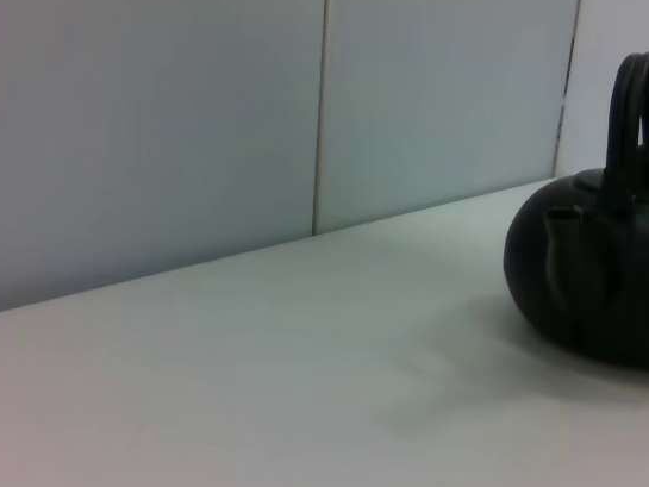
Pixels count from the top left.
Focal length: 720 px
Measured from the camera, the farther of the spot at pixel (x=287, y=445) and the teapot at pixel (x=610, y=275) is the teapot at pixel (x=610, y=275).
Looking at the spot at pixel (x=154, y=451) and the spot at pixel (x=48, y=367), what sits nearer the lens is the spot at pixel (x=154, y=451).
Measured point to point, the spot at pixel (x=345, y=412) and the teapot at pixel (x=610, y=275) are 138 millimeters apart.
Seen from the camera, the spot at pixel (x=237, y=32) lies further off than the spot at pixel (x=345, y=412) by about 158 millimeters.
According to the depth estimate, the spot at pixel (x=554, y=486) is 276 millimeters from the camera.
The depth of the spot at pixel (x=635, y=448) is 304 millimeters.
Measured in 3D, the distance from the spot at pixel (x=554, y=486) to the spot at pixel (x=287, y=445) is 102 millimeters.
